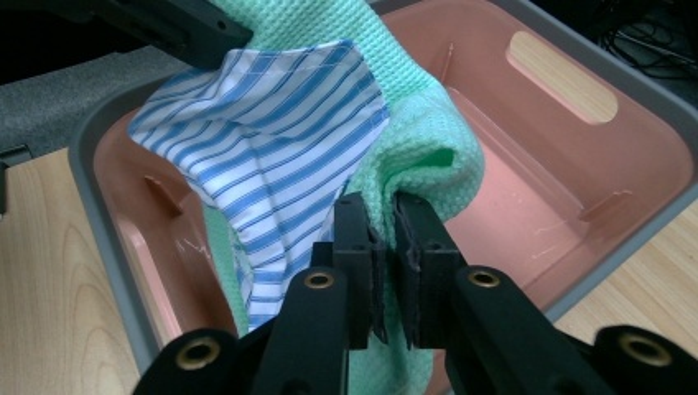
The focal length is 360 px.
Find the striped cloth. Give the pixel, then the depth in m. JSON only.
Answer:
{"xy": [272, 155], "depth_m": 0.124}

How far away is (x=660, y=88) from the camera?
7.46 inches

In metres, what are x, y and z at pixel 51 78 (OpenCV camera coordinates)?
(-1.008, -0.405, 1.208)

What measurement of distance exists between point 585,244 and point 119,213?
0.844 ft

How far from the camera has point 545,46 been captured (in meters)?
0.23

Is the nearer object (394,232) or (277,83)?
(394,232)

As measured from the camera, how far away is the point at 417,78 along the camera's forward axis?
0.12 meters

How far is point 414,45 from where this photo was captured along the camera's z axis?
0.27m

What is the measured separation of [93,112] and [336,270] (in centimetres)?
16.5

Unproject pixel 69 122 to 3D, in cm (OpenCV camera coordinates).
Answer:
(-87.1, -23.3, 111.0)

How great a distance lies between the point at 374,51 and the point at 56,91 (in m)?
1.47

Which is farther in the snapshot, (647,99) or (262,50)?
(647,99)

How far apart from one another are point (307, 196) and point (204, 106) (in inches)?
2.00

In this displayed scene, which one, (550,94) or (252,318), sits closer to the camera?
(252,318)

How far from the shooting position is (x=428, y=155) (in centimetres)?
9.4

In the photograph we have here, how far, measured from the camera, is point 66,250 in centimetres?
22.9

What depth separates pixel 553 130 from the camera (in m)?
0.25

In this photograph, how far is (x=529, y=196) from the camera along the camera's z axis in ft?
0.83
